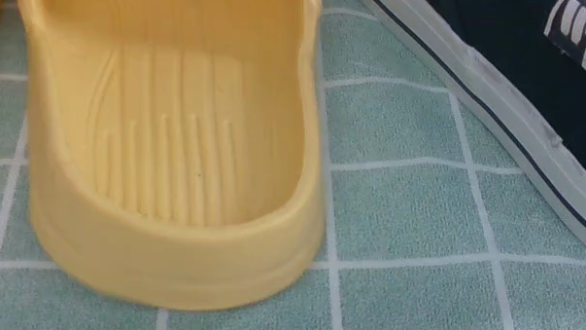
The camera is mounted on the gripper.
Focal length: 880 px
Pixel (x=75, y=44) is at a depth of 11 inches.
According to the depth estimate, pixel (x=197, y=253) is 9 inches from the camera.
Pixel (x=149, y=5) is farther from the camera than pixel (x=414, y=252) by 2 inches.
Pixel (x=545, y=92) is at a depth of 10 inches.
